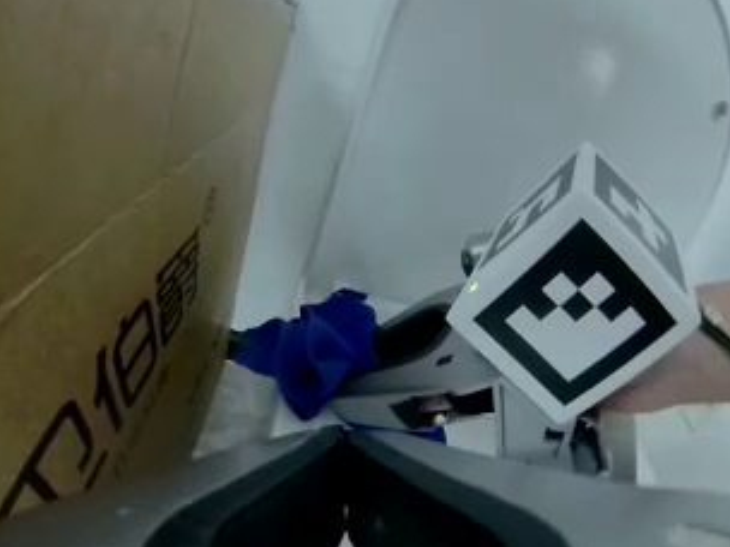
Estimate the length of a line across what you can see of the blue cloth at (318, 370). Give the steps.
Real size ≈ 5.1 cm
Endpoints: (296, 319), (330, 399)
Size in pixels = √((330 - 296)² + (399 - 319)²) = 87 px
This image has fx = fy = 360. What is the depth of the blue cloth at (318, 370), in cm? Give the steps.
Distance from the camera = focal length · real size / size in pixels = 360 · 5.1 / 87 = 21.1 cm
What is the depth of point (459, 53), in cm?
23.5
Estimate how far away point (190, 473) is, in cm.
7.6
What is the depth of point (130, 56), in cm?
12.7
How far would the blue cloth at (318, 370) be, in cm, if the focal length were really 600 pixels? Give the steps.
Distance from the camera = focal length · real size / size in pixels = 600 · 5.1 / 87 = 35.2 cm
